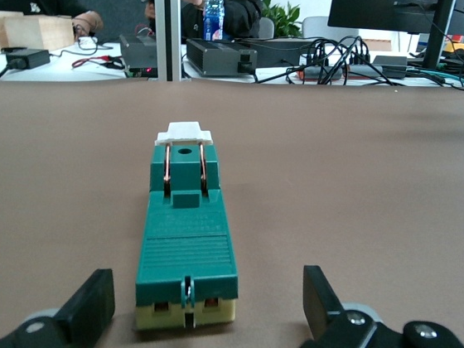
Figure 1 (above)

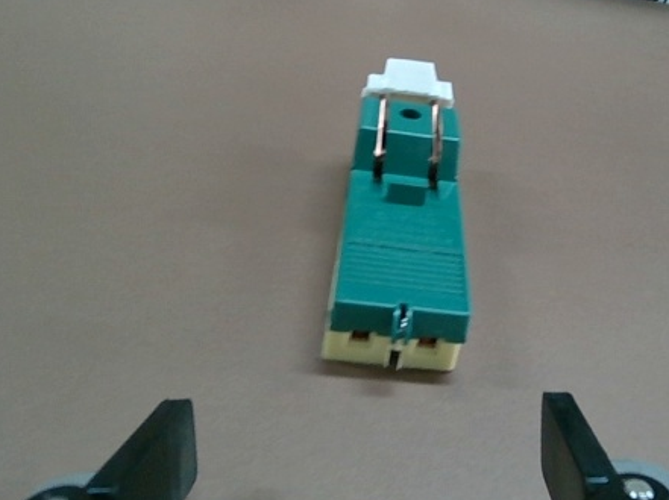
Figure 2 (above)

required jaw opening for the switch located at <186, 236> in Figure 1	40 mm
